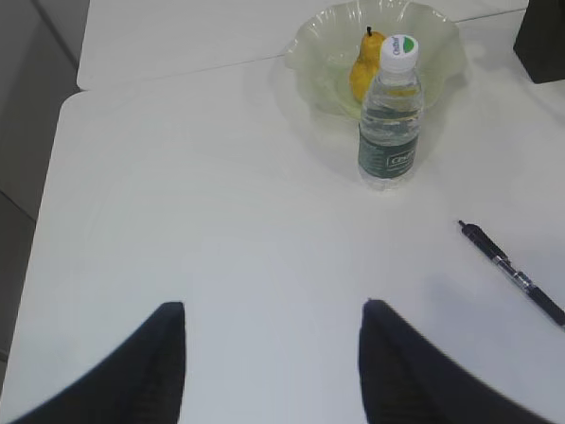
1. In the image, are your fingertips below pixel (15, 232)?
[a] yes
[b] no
a
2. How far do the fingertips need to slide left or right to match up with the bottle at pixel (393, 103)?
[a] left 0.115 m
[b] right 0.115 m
b
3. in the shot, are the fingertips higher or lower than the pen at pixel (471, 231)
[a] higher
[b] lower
b
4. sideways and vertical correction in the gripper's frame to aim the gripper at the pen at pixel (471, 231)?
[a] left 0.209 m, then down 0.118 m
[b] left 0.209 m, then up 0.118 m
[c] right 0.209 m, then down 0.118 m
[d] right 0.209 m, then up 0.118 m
c
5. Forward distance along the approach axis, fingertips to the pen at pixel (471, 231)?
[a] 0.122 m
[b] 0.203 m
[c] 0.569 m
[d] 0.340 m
d
